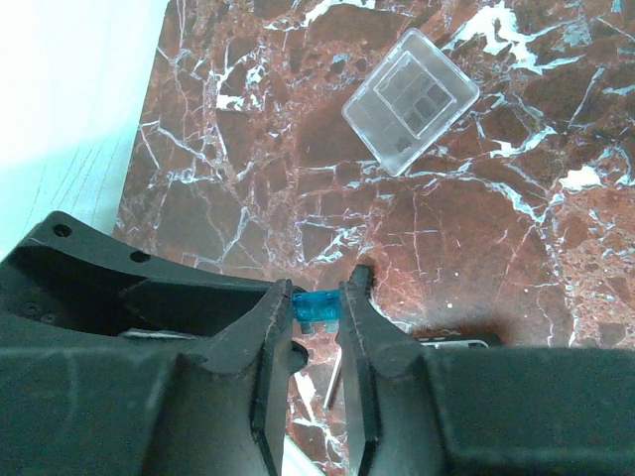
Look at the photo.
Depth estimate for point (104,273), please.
~16.6 centimetres

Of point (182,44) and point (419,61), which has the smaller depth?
Point (419,61)

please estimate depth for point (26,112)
~54.1 centimetres

